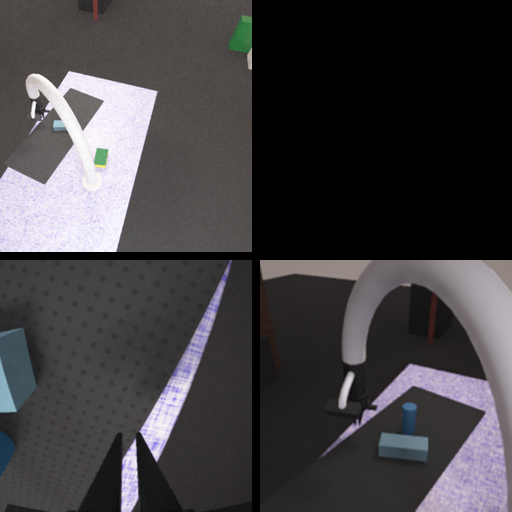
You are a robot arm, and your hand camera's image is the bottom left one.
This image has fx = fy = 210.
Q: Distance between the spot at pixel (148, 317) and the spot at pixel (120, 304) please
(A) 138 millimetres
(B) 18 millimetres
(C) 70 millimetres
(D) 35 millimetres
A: B
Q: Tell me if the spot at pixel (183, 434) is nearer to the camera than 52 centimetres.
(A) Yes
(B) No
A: B
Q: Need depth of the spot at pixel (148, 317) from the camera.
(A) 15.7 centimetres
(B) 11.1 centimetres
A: B
